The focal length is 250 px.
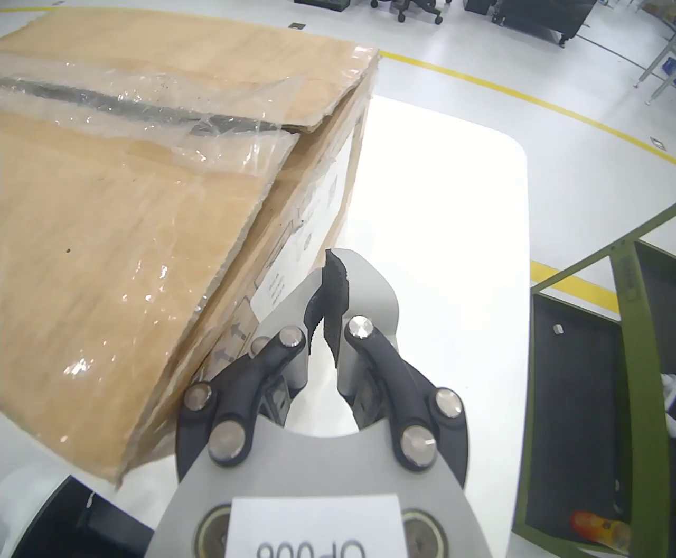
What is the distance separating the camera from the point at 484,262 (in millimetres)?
284

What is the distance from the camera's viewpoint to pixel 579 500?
55.6cm

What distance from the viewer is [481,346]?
241 millimetres

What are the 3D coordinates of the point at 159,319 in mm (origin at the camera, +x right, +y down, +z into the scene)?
(-52, 15, 78)

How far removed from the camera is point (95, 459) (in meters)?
0.061

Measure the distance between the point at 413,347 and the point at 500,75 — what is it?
2.463m

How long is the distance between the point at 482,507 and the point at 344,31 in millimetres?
2675

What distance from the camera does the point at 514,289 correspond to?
270 mm

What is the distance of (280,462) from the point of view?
5.6cm

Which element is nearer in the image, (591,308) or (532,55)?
(591,308)

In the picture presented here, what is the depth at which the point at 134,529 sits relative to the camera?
0.436 meters

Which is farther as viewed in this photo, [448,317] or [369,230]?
[369,230]

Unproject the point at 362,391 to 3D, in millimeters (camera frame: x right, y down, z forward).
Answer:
(12, 41, 87)

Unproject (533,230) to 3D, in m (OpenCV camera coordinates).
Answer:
(0.927, -0.188, 1.085)

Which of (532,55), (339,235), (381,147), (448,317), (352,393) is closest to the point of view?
(352,393)

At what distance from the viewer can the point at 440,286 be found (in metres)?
0.269

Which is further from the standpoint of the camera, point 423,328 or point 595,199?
point 595,199

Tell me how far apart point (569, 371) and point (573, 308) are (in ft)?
0.687

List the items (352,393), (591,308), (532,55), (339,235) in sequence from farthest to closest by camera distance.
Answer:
(532,55) > (591,308) > (339,235) > (352,393)

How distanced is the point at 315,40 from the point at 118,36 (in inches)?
5.18

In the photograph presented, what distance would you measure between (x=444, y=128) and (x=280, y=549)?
484 mm

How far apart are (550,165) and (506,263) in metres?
1.565

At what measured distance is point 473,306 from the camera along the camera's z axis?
0.852 feet
